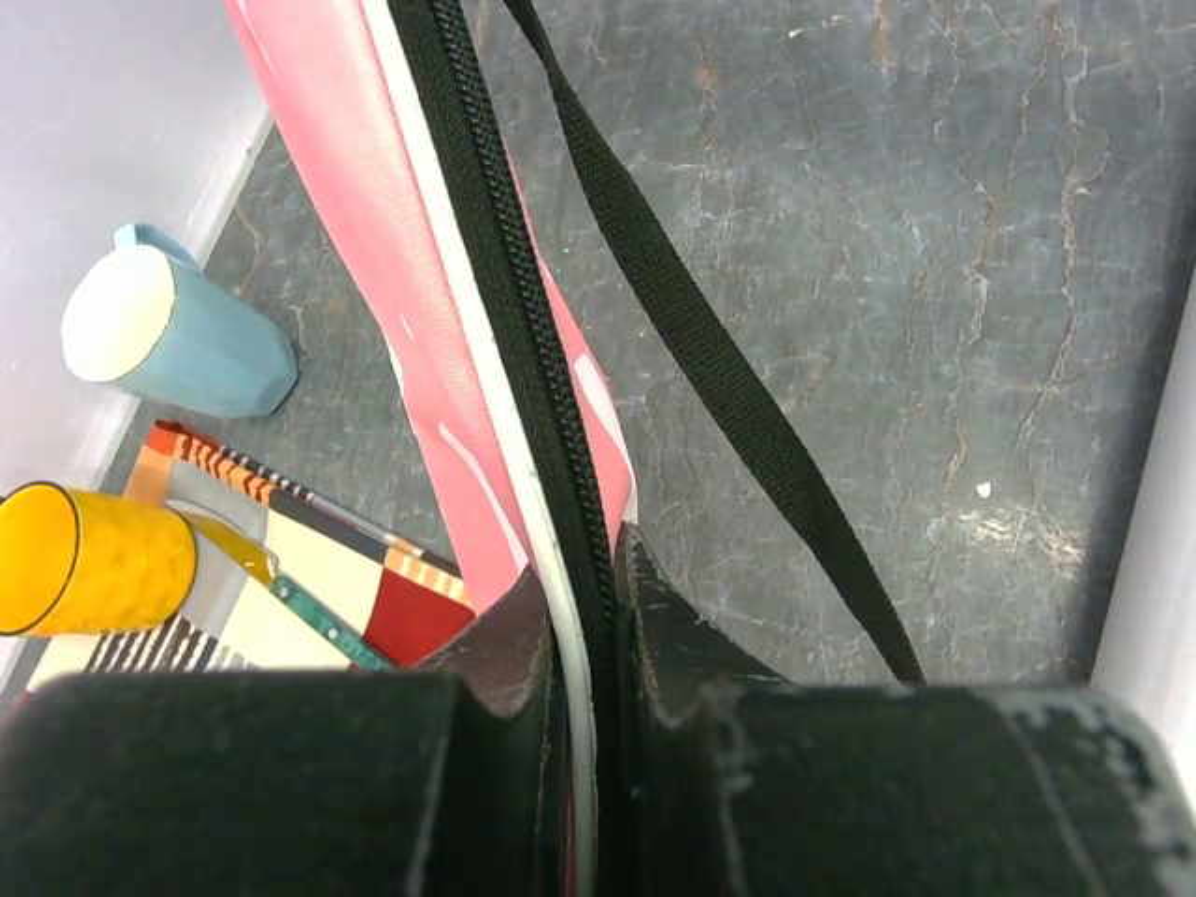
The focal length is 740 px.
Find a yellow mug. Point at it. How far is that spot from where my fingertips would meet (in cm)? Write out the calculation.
Where the fingertips would meet: pixel (600, 542), depth ~ 14.9 cm
Yellow mug: pixel (94, 561), depth ~ 41.2 cm
Forward = object depth - fingertip depth = 41.2 - 14.9 = 26.3 cm
Right of the fingertips ~ -29.0 cm
Down from the fingertips ~ 4.4 cm
Total distance = sqrt(forward**2 + right**2 + down**2) = sqrt(26.3**2 + (-29.0)**2 + 4.4**2) = 39.4 cm
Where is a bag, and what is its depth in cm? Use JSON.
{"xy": [471, 275], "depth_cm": 10.3}
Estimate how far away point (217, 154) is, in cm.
57.1
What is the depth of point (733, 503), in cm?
37.8
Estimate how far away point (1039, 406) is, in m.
0.341
